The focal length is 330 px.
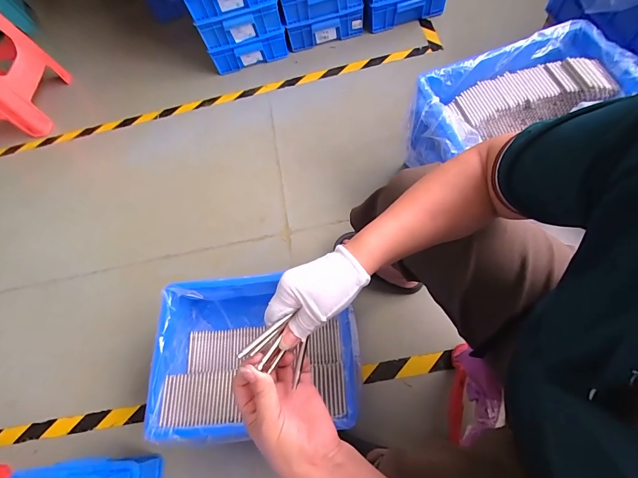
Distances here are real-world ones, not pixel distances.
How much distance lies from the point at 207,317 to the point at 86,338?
41.4 cm

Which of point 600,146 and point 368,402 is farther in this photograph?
point 368,402

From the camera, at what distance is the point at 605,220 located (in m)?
0.231

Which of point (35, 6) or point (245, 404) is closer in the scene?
point (245, 404)

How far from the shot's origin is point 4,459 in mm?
821

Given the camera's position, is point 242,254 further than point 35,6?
No

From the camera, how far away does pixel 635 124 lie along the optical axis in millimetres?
215

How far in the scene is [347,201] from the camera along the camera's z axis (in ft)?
3.287

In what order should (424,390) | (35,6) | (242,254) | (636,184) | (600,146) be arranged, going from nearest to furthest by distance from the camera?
(636,184) < (600,146) < (424,390) < (242,254) < (35,6)

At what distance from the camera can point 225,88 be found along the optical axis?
1.334 meters

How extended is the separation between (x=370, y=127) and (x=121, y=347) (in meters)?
1.054

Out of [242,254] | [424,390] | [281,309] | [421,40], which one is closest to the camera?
[281,309]

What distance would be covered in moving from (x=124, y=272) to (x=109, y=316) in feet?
0.433

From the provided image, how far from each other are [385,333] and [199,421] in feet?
1.537

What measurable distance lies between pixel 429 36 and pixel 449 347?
1.101m

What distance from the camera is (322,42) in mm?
1261

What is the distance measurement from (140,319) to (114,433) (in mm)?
285

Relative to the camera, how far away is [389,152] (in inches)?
43.66

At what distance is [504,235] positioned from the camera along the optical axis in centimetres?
41.8

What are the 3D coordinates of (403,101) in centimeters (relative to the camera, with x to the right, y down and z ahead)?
(30.1, -49.5, 116.7)

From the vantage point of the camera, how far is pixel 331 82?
3.888ft

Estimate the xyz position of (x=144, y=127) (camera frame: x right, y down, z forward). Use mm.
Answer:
(-665, -427, 1243)

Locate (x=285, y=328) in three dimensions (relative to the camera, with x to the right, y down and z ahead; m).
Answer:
(-0.035, 0.092, 0.336)
